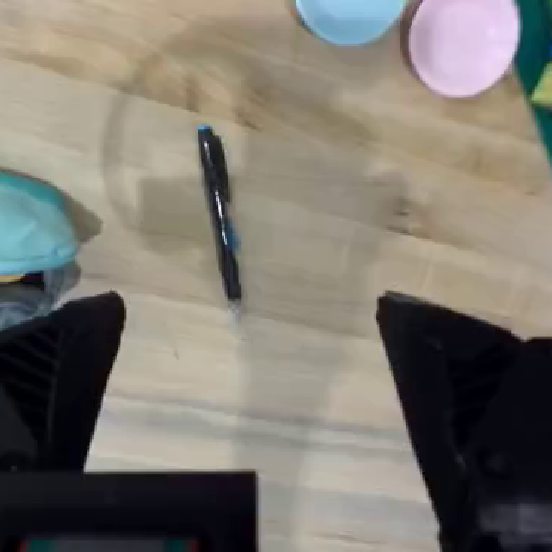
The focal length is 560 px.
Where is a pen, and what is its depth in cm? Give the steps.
Pixel: (220, 232)
Opposite edges: (206, 125), (238, 305)
Size in pixels = sqrt((238 - 206)**2 + (305 - 125)**2) = 183 px
Physical size ~ 13.2 cm
Depth = focal length * physical size / size in pixels = 560 * 13.2 / 183 = 40.4 cm
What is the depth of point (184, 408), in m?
0.45
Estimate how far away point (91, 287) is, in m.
0.41
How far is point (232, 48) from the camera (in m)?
0.38
